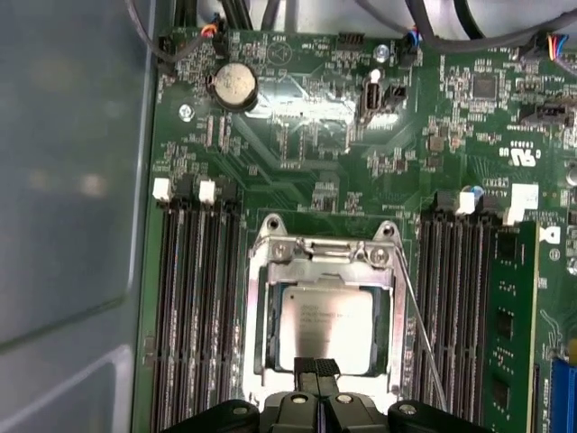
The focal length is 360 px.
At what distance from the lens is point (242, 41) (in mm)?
177

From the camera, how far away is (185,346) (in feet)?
0.560

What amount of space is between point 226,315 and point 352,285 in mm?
62

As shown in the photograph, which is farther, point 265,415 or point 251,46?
point 251,46

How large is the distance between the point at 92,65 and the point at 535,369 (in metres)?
0.226

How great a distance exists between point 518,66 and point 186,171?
173 millimetres

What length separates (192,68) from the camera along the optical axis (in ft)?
0.581

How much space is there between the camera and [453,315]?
0.554 ft

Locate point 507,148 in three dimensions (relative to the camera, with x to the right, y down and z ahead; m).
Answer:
(0.108, -0.036, 0.174)

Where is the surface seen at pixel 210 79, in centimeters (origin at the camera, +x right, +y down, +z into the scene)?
(-3.8, -6.9, 17.4)

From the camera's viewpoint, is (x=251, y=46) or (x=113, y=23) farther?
(x=251, y=46)

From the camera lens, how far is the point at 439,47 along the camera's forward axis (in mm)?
163

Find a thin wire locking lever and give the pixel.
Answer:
(424,334)

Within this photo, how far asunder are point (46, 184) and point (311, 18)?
6.12 inches

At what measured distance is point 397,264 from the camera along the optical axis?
17.1cm

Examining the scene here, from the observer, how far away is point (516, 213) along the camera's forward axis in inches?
5.99

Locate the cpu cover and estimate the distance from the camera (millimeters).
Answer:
[325, 261], 167 millimeters

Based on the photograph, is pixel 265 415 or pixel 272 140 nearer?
pixel 265 415

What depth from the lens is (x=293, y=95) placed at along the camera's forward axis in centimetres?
17.6
